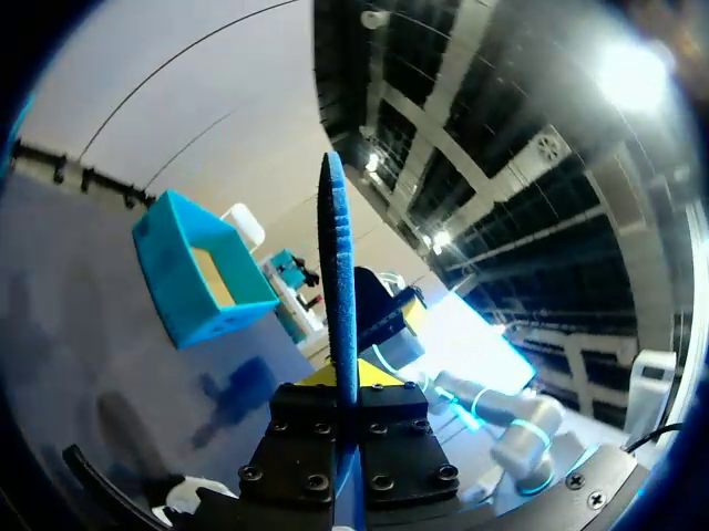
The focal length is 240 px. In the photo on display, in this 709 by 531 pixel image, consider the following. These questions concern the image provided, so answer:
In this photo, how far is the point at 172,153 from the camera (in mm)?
1266

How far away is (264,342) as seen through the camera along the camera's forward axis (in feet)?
2.406

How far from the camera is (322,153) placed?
2.573 m

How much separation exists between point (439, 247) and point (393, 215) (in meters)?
1.668

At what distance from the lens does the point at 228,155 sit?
1762 millimetres

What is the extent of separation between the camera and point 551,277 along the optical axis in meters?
3.401

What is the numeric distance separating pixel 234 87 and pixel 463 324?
257.7 centimetres

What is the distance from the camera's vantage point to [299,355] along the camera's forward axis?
0.948m

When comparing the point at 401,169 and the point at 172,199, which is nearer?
the point at 172,199

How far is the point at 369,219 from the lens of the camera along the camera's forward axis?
268.5cm

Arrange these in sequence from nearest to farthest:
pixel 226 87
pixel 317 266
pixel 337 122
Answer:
pixel 226 87
pixel 317 266
pixel 337 122

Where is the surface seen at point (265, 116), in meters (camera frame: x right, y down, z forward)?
(-0.773, -1.376, 1.649)

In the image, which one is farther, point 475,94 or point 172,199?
point 475,94

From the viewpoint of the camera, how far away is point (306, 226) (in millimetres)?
2745

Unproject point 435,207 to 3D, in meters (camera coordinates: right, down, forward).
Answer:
(2.115, -1.614, 5.513)

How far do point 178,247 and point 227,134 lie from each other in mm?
1805

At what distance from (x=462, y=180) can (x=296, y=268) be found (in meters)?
3.969

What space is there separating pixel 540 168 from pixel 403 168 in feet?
11.251

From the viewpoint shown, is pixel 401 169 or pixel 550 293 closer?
pixel 550 293

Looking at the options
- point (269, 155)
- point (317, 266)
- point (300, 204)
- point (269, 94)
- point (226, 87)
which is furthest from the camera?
point (300, 204)

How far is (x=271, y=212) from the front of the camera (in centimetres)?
283.6

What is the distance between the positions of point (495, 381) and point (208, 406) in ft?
5.760

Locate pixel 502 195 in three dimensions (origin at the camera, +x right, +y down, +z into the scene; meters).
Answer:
(2.696, -1.366, 3.425)
